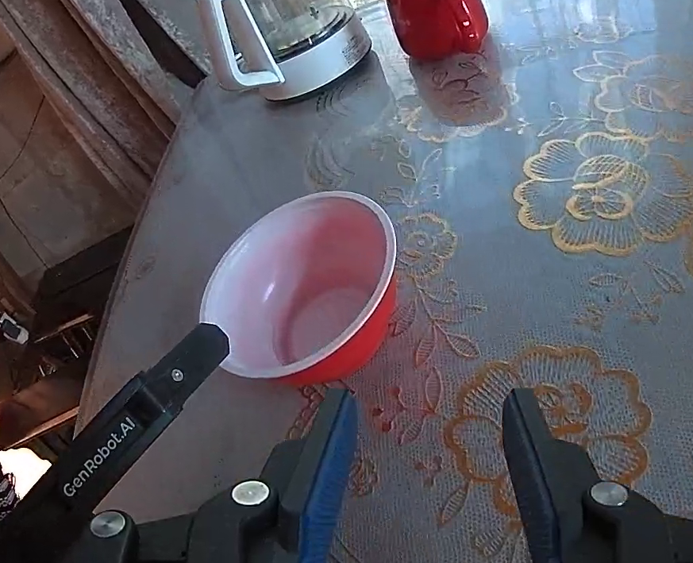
(1) From this vantage point, how far off is the spot at (417, 204) (inches)? Just the number.
Solution: 12.2
(2) From this vantage point, how far off is the spot at (644, 417) (inches)? Just the number.
Solution: 6.8
(3) From this vantage point, how far off is the spot at (125, 323) (inches)? Just the number.
Solution: 15.0
(4) From this vantage point, how far off is the spot at (103, 321) (inches)? Just the number.
Solution: 15.7
(5) From this vantage point, how far off is the spot at (152, 509) (inches)? Just the number.
Solution: 10.2
(6) From this vantage point, how far off is the spot at (540, 546) (inches)? Just the number.
Solution: 2.9
